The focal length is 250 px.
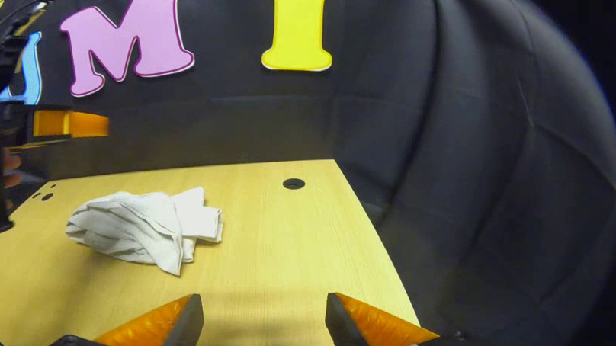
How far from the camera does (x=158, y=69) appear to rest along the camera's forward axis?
45.1 cm

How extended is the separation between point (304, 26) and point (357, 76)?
0.191 meters

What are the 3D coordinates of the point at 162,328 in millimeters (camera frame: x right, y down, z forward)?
(-67, 86, 79)

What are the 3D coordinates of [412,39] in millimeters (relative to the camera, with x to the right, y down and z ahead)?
(287, -389, 494)

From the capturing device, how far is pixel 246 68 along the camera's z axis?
1.661ft

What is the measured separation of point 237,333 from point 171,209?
1.012 feet

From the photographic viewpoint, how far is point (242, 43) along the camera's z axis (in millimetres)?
463

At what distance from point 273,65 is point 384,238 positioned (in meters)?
0.658

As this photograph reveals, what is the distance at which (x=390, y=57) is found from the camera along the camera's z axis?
0.531m

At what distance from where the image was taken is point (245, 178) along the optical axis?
0.616m

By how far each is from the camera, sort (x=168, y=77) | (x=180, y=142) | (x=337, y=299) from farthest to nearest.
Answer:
(x=180, y=142) → (x=168, y=77) → (x=337, y=299)

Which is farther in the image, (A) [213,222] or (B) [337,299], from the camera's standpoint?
(A) [213,222]

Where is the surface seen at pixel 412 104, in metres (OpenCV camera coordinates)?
(0.285, -0.209, 0.591)

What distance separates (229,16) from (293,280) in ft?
1.978

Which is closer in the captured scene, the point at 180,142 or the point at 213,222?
the point at 213,222

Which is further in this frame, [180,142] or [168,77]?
[180,142]

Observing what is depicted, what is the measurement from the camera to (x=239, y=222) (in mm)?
461

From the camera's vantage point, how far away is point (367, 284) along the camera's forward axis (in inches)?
13.12

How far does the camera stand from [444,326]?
55.2 cm

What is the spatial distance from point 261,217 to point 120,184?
1.519ft

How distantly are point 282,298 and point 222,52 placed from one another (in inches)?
22.24

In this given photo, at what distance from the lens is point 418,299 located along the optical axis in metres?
0.654

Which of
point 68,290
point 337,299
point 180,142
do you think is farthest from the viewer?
point 180,142
